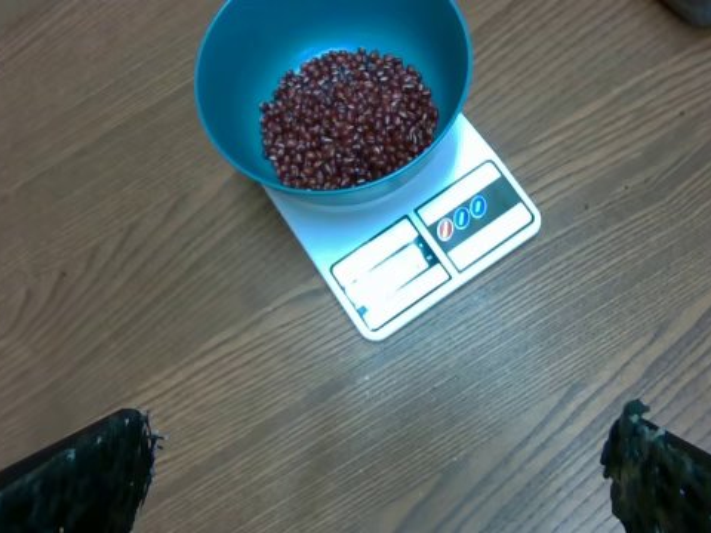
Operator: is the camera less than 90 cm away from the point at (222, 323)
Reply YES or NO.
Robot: YES.
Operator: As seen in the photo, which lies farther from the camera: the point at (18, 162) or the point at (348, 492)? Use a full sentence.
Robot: Of the point at (18, 162) and the point at (348, 492), the more distant from the viewpoint is the point at (18, 162).
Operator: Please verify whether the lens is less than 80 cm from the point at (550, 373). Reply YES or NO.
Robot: YES.
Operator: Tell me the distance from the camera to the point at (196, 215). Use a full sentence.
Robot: The point at (196, 215) lies at roughly 39.5 cm from the camera.
